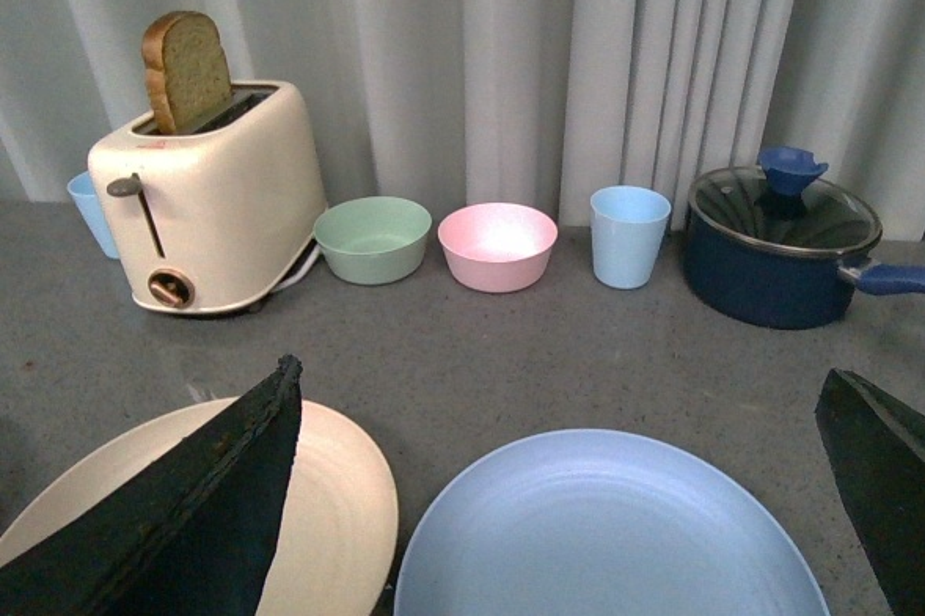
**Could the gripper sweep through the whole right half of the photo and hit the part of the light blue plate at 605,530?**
yes

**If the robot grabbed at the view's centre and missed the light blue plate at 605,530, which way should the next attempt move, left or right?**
right

